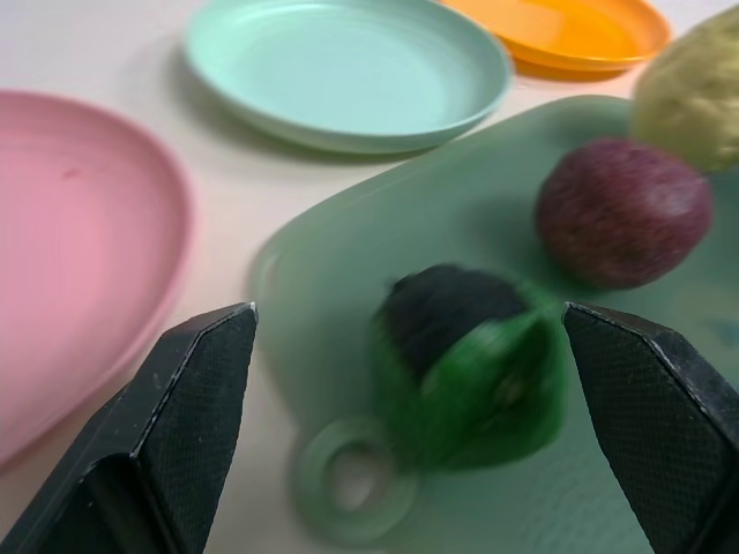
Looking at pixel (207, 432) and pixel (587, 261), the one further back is pixel (587, 261).
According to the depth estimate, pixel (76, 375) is 13.7 cm from the camera.
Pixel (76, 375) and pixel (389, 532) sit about 10.4 cm from each other.
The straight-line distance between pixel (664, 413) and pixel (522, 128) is 23.8 cm.
